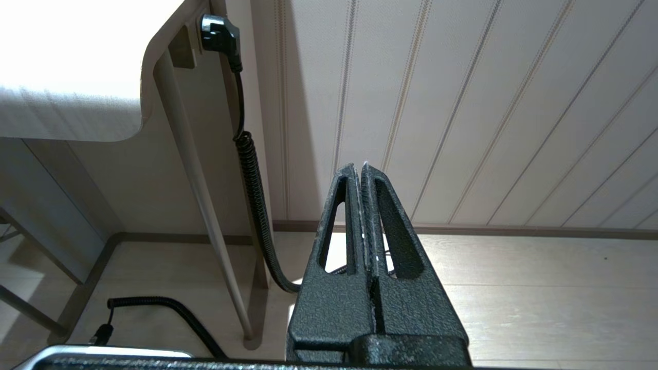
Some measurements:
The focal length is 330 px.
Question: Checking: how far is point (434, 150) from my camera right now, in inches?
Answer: Roughly 34.4 inches

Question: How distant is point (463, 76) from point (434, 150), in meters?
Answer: Roughly 0.225 meters

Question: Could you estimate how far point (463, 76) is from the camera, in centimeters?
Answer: Roughly 69.5 centimeters

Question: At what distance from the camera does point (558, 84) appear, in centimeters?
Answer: Roughly 71.3 centimeters

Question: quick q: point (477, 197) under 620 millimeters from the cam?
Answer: No

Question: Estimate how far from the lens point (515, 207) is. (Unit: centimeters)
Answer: Roughly 109.3 centimeters

